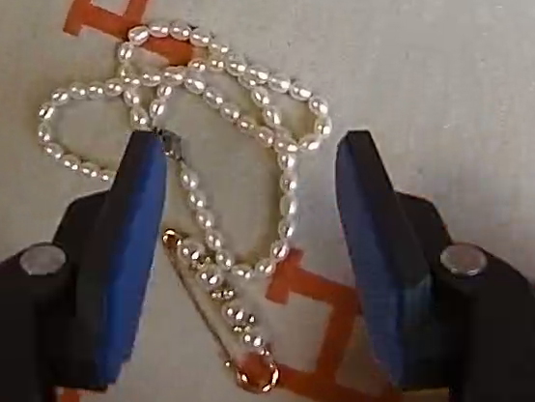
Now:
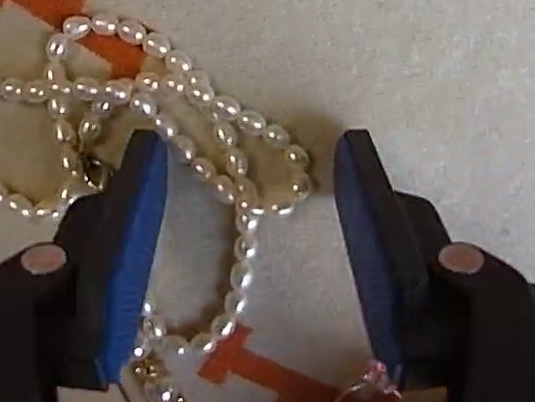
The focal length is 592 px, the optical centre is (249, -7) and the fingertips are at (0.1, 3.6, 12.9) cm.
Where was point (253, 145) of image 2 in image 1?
[283, 100]
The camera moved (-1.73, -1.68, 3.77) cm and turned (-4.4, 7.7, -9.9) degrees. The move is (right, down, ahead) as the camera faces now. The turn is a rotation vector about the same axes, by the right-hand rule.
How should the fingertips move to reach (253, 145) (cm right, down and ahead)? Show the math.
In image 1: (283, 100)
Lens distortion: small
Without the rotation = (283, 100) rotated by (4.4, -7.7, 9.9) degrees = (189, 51)
Parallax in y = 51 − 145 = -94 px
Pixels from centre = 51 − (-7) = 58 px
Depth = (focal length × move down − pixels from centre × move ahead) ÷ parallax = (592 × (-1.68) − 58 × 3.77) ÷ (-94) = (-994.56 − 218.66) ÷ (-94) = -1213.22 ÷ (-94) = 12.9 cm
Right of the camera = (x − centre x) × depth ÷ focal length = (253 − 249) × 12.9 ÷ 592 = 0.1 cm
Down from the camera = (y − centre y) × depth ÷ focal length = (145 − (-7)) × 12.9 ÷ 592 = 3.3 cm
Offset = (right, down, depth) − fingertips = (0.1, 3.3, 12.9) − (0.1, 3.6, 12.9) = (0.0, -0.3, 0.0) cm
Is that point where the fingertips would close? yes
